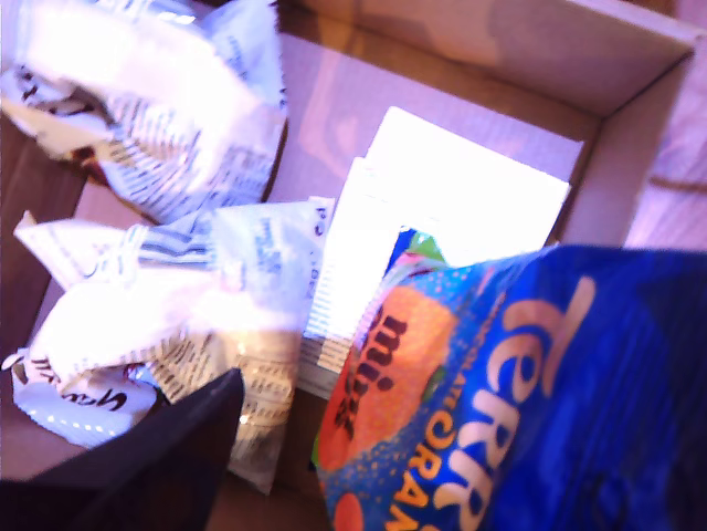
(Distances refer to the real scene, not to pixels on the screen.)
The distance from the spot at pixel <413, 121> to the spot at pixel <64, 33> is 0.123 m.
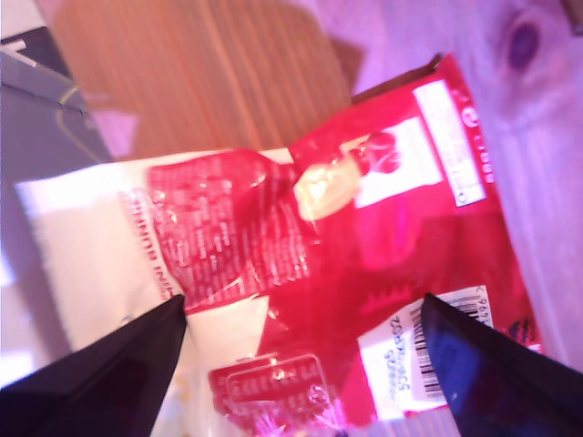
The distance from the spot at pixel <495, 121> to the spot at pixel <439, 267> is 0.059 m.
